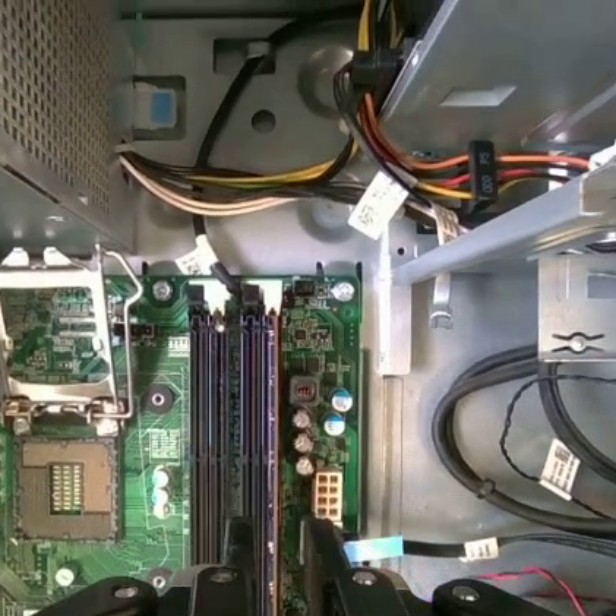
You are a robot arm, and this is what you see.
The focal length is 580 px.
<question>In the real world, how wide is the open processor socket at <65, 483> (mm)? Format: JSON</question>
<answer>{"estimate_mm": 40}</answer>
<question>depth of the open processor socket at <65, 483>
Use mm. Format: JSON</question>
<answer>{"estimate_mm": 236}</answer>
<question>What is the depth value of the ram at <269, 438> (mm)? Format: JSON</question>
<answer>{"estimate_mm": 212}</answer>
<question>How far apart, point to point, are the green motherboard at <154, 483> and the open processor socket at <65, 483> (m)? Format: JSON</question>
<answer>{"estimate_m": 0.038}</answer>
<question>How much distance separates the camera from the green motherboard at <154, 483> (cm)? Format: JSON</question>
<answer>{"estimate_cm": 22.9}</answer>
